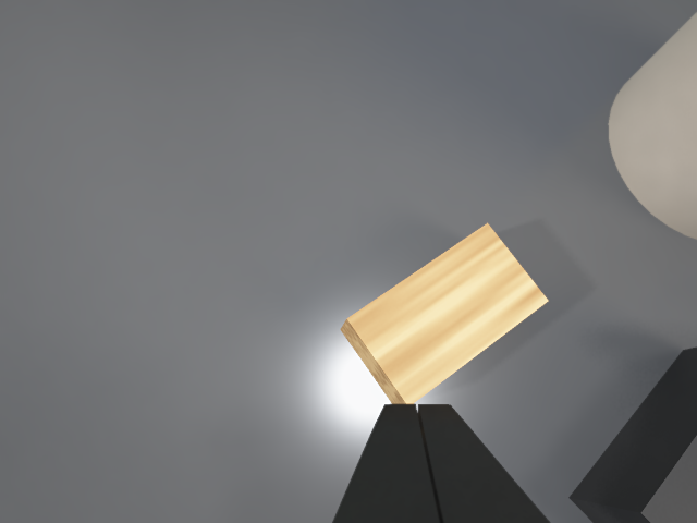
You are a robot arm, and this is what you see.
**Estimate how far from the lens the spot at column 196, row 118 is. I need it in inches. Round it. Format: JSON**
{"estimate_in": 8}

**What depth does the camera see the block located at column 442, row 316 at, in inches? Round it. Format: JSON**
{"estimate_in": 7}

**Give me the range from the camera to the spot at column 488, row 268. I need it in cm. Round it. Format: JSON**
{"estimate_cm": 18}

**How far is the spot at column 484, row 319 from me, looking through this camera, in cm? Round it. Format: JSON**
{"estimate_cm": 17}

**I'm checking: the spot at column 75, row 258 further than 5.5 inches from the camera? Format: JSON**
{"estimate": true}

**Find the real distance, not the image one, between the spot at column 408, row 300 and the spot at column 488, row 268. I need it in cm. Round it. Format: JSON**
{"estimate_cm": 3}

